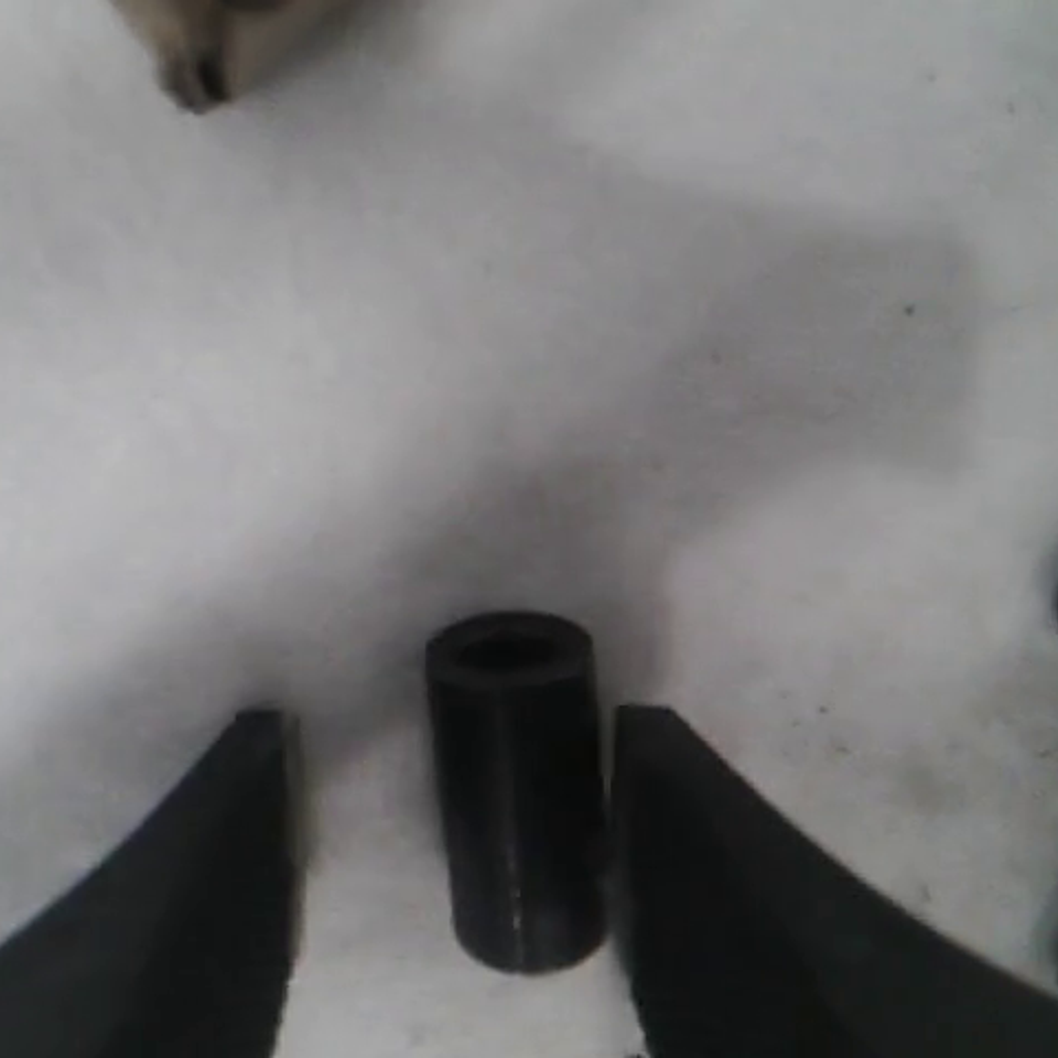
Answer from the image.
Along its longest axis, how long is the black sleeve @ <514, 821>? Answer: Probably 3.8 centimeters.
